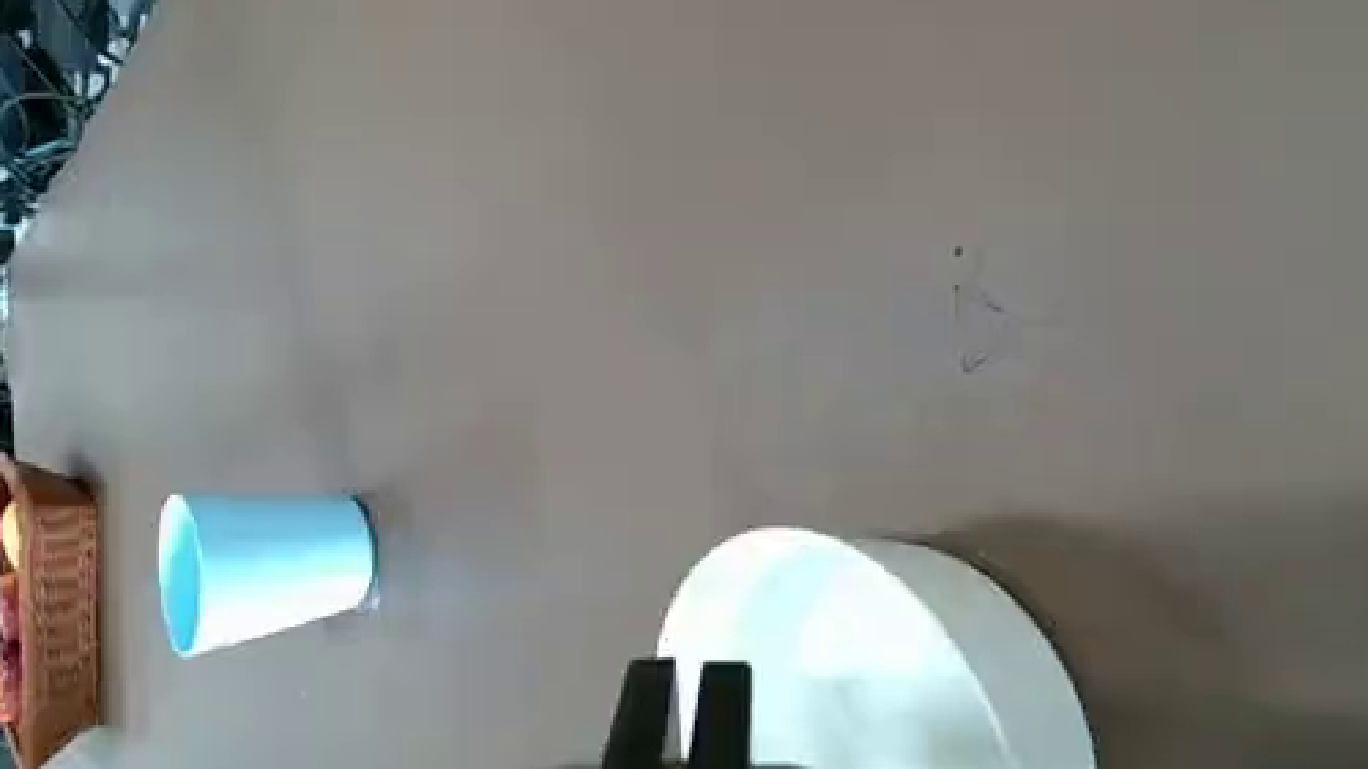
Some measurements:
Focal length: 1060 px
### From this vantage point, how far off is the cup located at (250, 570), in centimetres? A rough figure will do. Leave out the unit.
48

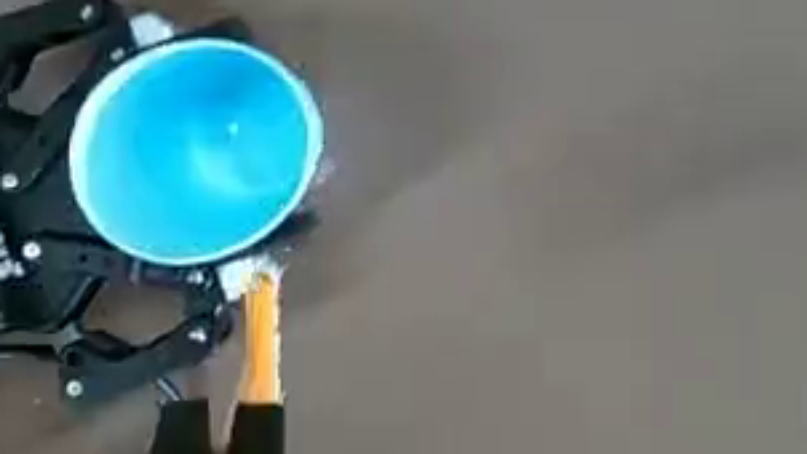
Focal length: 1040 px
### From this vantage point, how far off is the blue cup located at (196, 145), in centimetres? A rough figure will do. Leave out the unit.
38

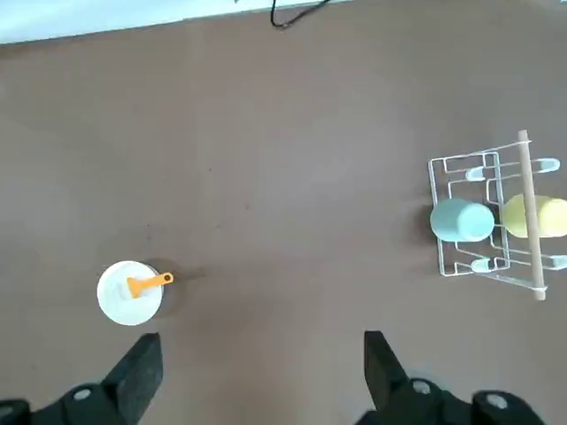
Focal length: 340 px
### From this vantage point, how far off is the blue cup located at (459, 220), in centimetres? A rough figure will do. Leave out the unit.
52

